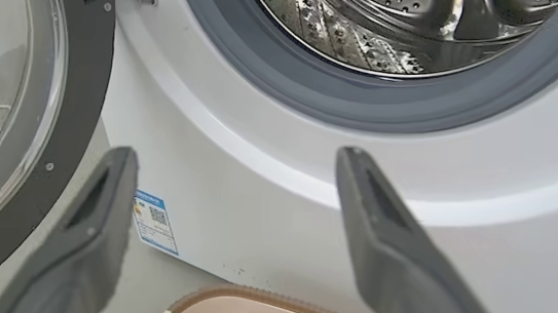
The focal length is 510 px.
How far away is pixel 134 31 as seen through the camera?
0.503 m

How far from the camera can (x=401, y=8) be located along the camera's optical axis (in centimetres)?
76.7

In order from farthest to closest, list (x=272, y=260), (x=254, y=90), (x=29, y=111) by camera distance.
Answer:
(x=272, y=260) → (x=254, y=90) → (x=29, y=111)

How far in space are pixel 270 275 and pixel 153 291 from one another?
0.197m

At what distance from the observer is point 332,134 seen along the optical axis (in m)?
0.471

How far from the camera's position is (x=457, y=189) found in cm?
43.8

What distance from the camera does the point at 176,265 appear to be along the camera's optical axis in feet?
2.437

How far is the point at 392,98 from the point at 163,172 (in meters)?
0.298

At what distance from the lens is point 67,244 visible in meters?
0.082

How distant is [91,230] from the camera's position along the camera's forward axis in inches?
3.37

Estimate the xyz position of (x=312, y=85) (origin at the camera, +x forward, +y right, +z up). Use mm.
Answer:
(463, 29, 65)

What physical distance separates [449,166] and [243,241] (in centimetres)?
26.8

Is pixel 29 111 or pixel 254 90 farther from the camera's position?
pixel 254 90

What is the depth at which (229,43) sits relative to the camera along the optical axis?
0.471 m

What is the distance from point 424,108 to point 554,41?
4.04 inches

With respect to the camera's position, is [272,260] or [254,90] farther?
[272,260]

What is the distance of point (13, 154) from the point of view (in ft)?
1.379

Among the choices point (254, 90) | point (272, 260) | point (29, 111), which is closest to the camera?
point (29, 111)

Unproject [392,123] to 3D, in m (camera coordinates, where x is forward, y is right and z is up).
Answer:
(0.434, 0.092, 0.028)

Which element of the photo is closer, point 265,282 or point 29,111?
point 29,111

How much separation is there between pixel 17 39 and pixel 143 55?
13.4 cm

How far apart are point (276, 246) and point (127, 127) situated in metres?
0.221

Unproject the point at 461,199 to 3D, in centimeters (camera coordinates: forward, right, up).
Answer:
(44.1, 14.9, -3.5)
